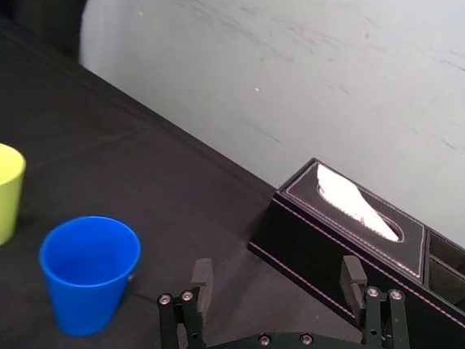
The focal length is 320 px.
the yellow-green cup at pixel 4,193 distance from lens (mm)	255
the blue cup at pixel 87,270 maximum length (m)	0.087
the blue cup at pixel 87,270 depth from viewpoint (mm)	274
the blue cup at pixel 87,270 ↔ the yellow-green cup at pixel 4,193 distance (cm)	9.1
